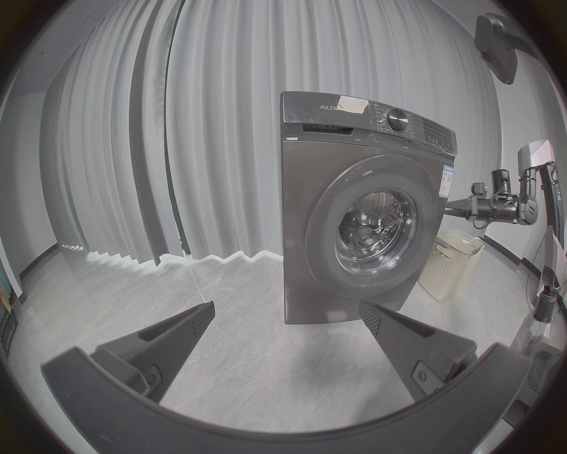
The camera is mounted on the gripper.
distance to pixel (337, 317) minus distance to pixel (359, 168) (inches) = 10
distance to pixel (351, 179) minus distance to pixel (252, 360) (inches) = -4
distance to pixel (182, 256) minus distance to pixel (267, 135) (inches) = 11
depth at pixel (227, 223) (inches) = 40
